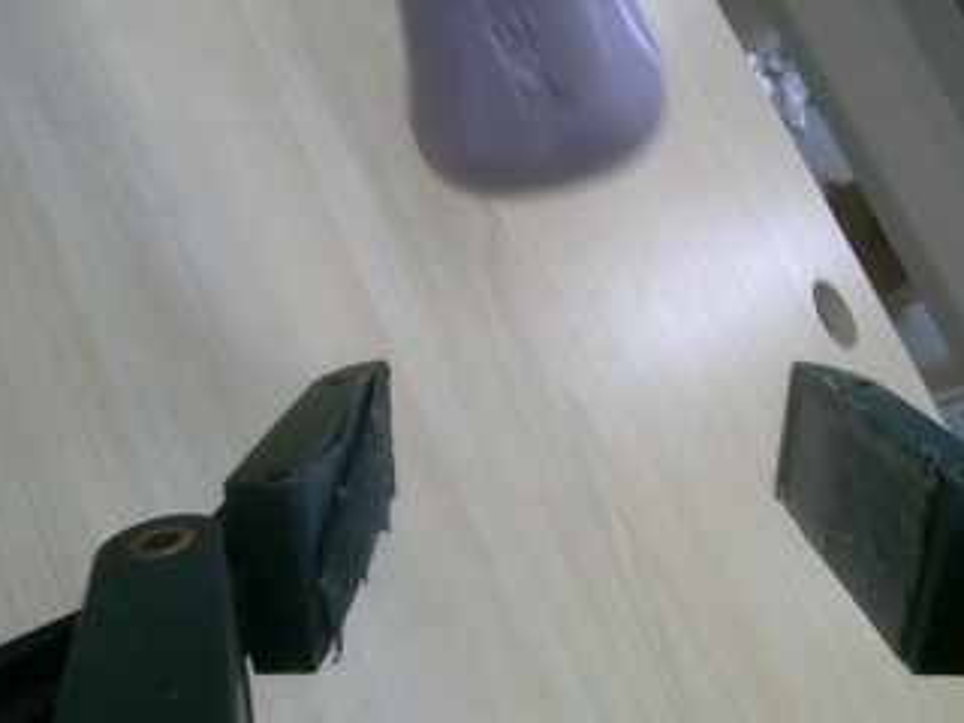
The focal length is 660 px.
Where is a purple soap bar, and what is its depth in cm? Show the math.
Position in the image: (537, 79)
Edges: (411, 96), (664, 96)
Size in the image = 664 - 411 = 253 px
Real size ~ 4.8 cm
Distance from the camera = focal length * real size / size in the image = 660 * 4.8 / 253 = 12.5 cm
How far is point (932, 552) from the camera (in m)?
0.069
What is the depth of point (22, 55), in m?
0.180
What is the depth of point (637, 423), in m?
0.280
